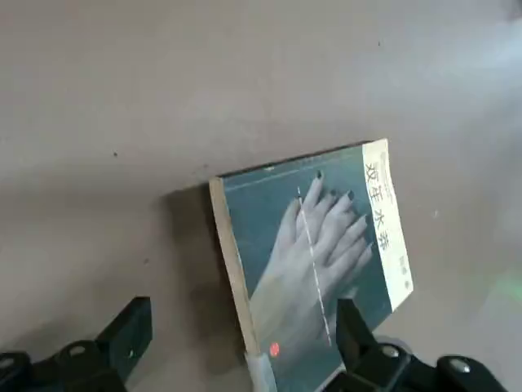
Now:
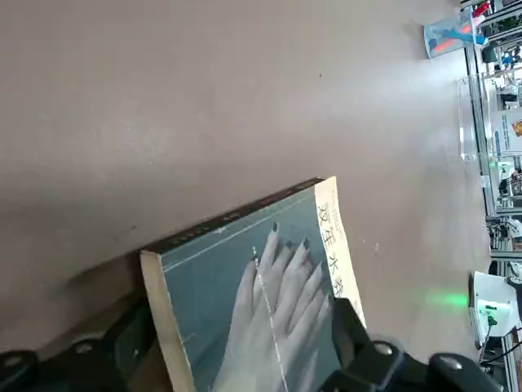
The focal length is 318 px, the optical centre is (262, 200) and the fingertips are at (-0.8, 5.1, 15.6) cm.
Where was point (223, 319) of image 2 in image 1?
[269, 237]
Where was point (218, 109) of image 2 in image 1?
[276, 74]
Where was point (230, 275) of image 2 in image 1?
[276, 205]
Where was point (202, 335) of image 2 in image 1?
[252, 244]
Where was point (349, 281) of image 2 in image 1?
[396, 238]
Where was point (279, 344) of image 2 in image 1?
[318, 272]
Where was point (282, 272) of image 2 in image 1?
[325, 214]
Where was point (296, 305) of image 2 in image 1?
[337, 244]
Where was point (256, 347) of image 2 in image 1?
[296, 268]
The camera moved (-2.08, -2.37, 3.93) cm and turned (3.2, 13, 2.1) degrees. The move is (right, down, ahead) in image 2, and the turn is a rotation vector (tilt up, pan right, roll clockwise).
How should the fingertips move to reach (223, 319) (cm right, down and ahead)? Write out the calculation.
Match in image 1: (269, 237)
Lens distortion: small
With the camera's turn undone = (269, 237) rotated by (-3.2, -13, -2.1) degrees = (197, 257)
Disparity in y = 257 - 319 = -62 px
Pixels from centre = 257 - 200 = 57 px
Depth = (focal length * move down - pixels from centre * move ahead) / disparity = (318 * (-2.37) - 57 * 3.93) / (-62) = (-753.66 - 224.01) / (-62) = -977.67 / (-62) = 15.8 cm
Right of the camera = (x - centre x) * depth / focal length = (223 - 262) * 15.8 / 318 = -1.9 cm
Down from the camera = (y - centre y) * depth / focal length = (319 - 200) * 15.8 / 318 = 5.9 cm
From the fingertips = (right, down, depth) - fingertips = (-1.9, 5.9, 15.8) - (-0.8, 5.1, 15.6) = (-1.1, 0.8, 0.2) cm
Between the fingers? yes
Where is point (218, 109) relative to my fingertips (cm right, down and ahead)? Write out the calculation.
Match in image 1: (276, 74)
Lens distortion: small
With the camera's turn undone = (276, 74) rotated by (-3.2, -13, -2.1) degrees = (199, 93)
Disparity in x = 199 - 218 = -19 px
Pixels from centre = 199 - 262 = -63 px
Depth = (focal length * move right - pixels from centre * move ahead) / disparity = (318 * (-2.08) - (-63) * 3.93) / (-19) = (-661.44 - (-247.59)) / (-19) = -413.85 / (-19) = 21.8 cm
Right of the camera = (x - centre x) * depth / focal length = (218 - 262) * 21.8 / 318 = -3.0 cm
Down from the camera = (y - centre y) * depth / focal length = (109 - 200) * 21.8 / 318 = -6.2 cm
From the fingertips = (right, down, depth) - fingertips = (-3.0, -6.2, 21.8) - (-0.8, 5.1, 15.6) = (-2.2, -11.3, 6.2) cm
Between the fingers? no
